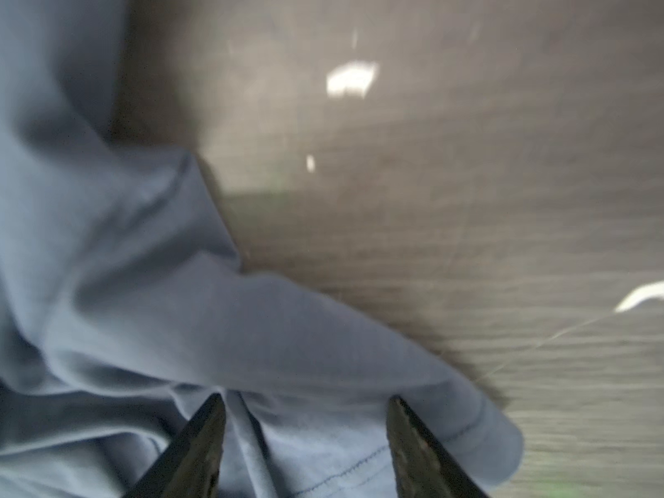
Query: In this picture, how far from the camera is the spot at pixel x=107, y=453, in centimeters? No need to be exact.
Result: 10 centimeters
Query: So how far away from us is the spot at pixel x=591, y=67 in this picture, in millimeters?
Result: 69 millimeters
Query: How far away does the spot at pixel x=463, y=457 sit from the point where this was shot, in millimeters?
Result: 102 millimeters
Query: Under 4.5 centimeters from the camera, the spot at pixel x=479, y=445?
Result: nope
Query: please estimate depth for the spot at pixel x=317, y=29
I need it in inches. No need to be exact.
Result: 3 inches
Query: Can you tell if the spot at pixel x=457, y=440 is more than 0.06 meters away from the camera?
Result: yep
